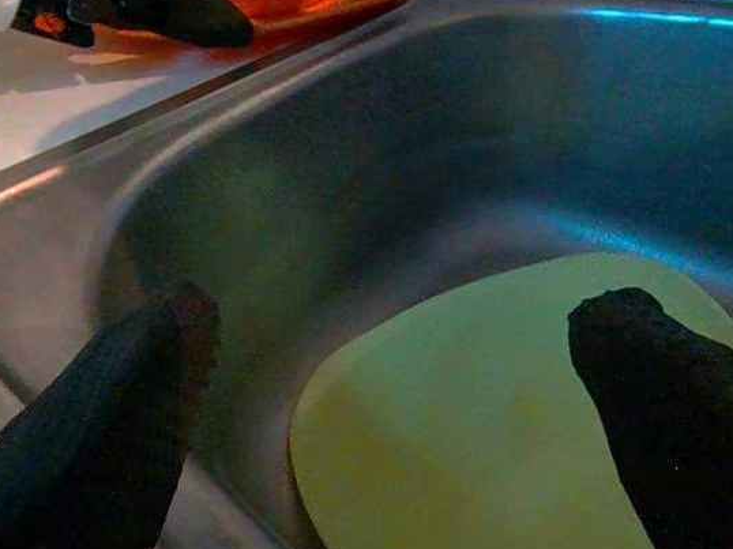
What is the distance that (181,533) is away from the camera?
97mm

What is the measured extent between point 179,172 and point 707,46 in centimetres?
30.0

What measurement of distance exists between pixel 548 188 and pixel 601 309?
0.323 metres

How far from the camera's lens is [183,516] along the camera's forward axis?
0.100 m

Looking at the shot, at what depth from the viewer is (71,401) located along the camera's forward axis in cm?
6.4

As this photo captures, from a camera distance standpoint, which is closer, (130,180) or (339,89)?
(130,180)

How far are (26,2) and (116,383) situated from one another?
242 mm

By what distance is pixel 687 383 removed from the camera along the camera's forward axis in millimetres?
72

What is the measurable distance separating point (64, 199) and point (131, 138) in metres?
0.045

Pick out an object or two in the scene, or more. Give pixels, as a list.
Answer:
- green plate (497,452)

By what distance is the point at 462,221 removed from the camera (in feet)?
1.312

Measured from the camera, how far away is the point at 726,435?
0.065 metres

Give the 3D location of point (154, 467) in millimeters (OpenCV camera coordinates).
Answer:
(-29, 26, 73)

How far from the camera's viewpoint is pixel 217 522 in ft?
0.331

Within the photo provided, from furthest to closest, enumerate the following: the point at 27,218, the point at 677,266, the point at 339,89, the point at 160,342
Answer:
the point at 677,266 → the point at 339,89 → the point at 27,218 → the point at 160,342

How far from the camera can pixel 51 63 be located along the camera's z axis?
0.291 meters

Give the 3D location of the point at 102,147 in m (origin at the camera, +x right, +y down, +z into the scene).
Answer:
(-0.105, -0.050, 0.216)

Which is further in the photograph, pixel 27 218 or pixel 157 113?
pixel 157 113
